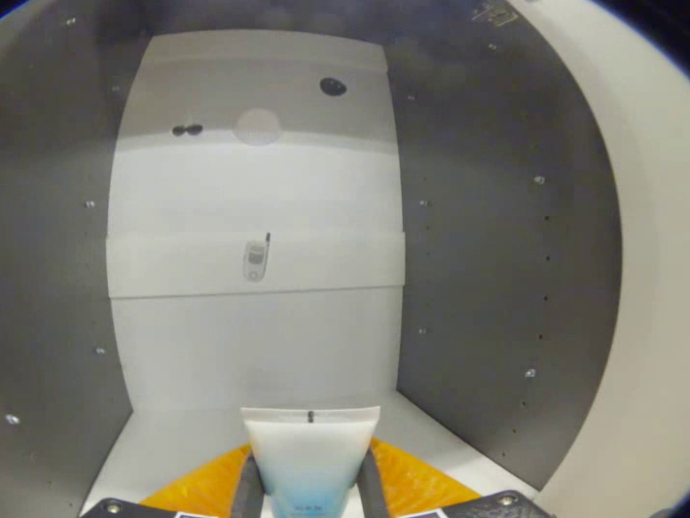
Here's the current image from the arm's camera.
Where along the depth axis is pixel (547, 255), counting from the camera? Roughly is fine. Reply in plain English.

Pixel (547, 255) is at a depth of 0.20 meters.

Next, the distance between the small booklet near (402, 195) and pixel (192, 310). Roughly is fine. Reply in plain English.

I can't find the small booklet in this picture.

Point to the white-to-blue tube, then give the depth in m.

(306, 481), 0.09 meters

I need to know: is pixel (558, 208) over 0.3 meters from the camera? Reply YES or NO.

NO

